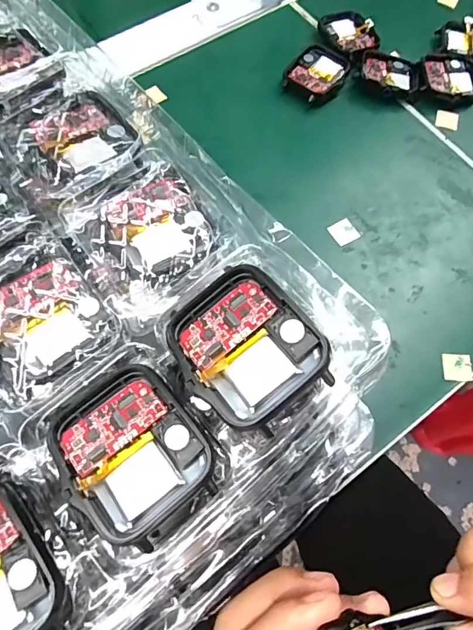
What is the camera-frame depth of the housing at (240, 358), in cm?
13.1
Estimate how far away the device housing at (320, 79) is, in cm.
31.6
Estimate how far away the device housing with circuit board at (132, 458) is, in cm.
12.9
